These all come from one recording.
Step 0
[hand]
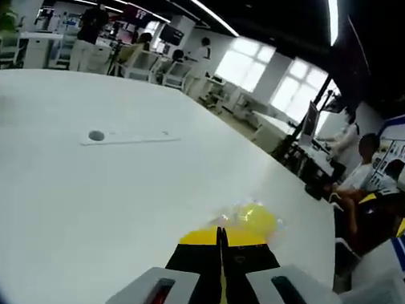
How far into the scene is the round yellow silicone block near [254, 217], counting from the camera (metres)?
About 0.28 meters.
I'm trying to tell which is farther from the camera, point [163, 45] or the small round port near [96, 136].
Point [163, 45].
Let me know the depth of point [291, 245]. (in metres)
About 0.29 meters.
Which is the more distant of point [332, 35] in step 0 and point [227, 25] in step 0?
Point [227, 25] in step 0.
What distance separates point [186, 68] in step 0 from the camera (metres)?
About 2.93 meters.
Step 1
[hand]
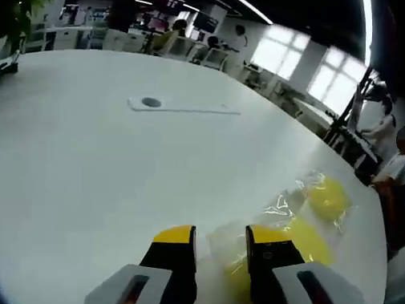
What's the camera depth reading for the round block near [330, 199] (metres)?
About 0.20 meters.
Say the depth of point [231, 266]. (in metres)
About 0.13 meters.
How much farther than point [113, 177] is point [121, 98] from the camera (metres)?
About 0.14 meters.
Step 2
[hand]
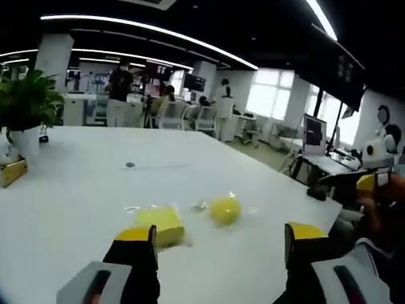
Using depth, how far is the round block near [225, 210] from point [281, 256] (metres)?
About 0.18 meters.
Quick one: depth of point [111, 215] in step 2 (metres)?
About 0.34 meters.
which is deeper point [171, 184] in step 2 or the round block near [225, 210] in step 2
Point [171, 184] in step 2.
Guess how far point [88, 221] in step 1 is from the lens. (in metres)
About 0.11 meters.
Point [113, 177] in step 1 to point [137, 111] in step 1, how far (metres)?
About 0.16 meters.
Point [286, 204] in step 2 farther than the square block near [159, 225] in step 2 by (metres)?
About 0.23 meters.
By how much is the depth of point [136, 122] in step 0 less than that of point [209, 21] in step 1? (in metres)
2.28 meters.
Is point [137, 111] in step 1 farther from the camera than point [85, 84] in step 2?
Nope.
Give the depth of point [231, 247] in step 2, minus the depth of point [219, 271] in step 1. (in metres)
0.20 meters.
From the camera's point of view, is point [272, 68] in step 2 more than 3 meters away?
Yep.
